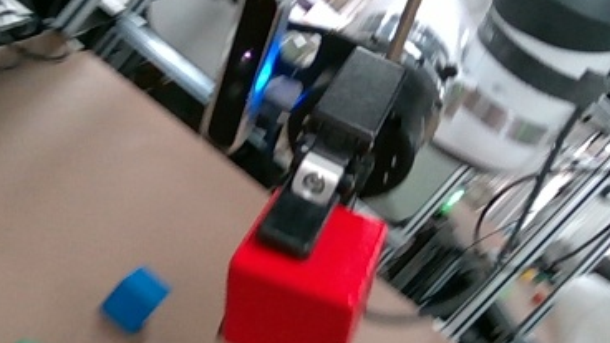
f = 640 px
1. Which border of the frame, right or left, lies furthest from the bright-blue cube at (141, 290)?
Right.
2. If this scene were split into depth-ordered layers for compositing, would the layer for the red block at (292, 310) sit above the layer for the bright-blue cube at (141, 290)?
Yes.
3. In 'from the camera, the bright-blue cube at (141, 290) is on the ___ of the red block at (292, 310)', which option is correct, right or left?
Left.
4. Suppose a lens blur is added that grows stronger with distance from the camera. Which of the bright-blue cube at (141, 290) or the red block at (292, 310) would be more blurred?
The bright-blue cube.
